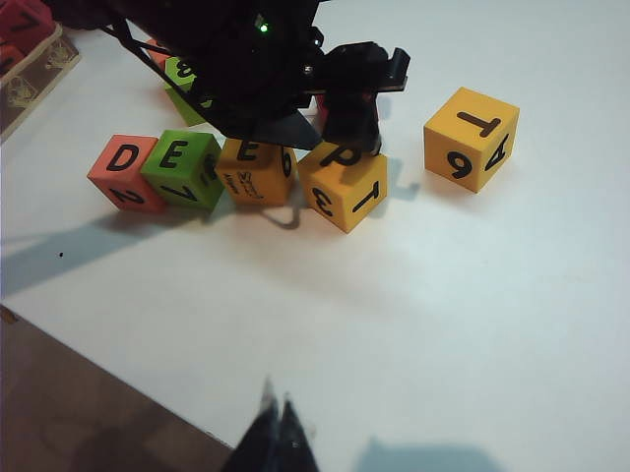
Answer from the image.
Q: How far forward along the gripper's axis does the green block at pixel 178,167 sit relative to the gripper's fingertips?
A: 28.6 cm
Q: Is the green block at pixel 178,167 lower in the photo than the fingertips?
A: no
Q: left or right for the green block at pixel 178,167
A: left
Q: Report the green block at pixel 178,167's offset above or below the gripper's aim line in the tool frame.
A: down by 6.7 cm
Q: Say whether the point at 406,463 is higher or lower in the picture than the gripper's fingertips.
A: lower
